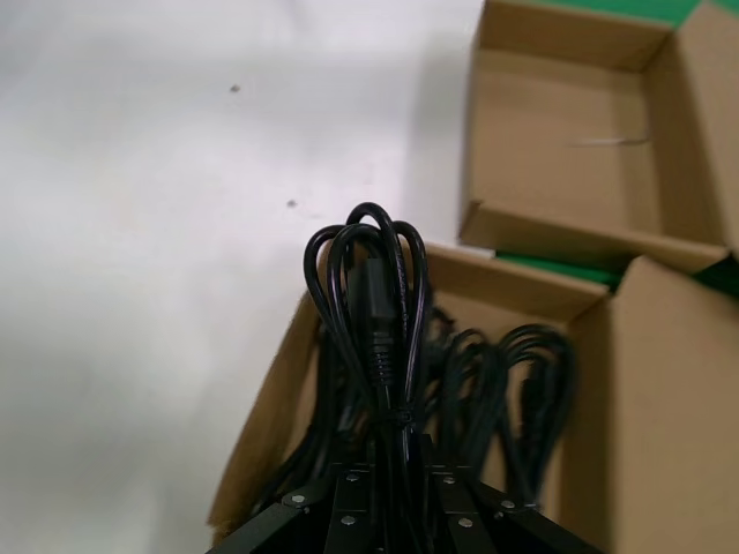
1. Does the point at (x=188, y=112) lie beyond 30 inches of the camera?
no
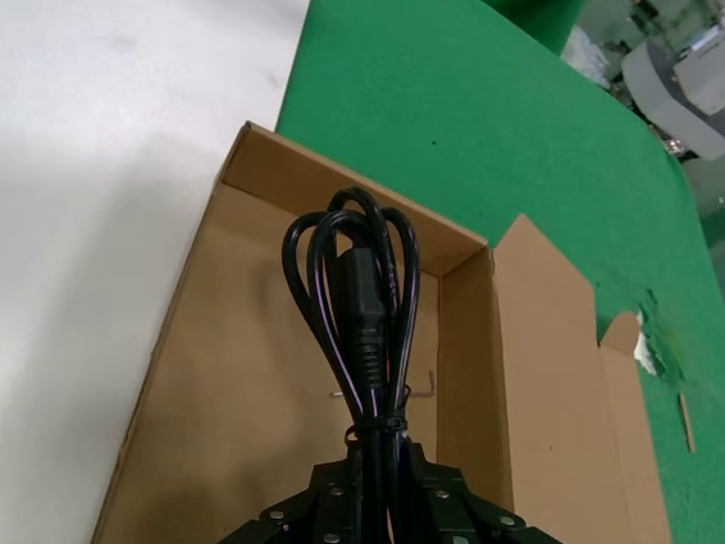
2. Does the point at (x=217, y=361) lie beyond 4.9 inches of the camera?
yes
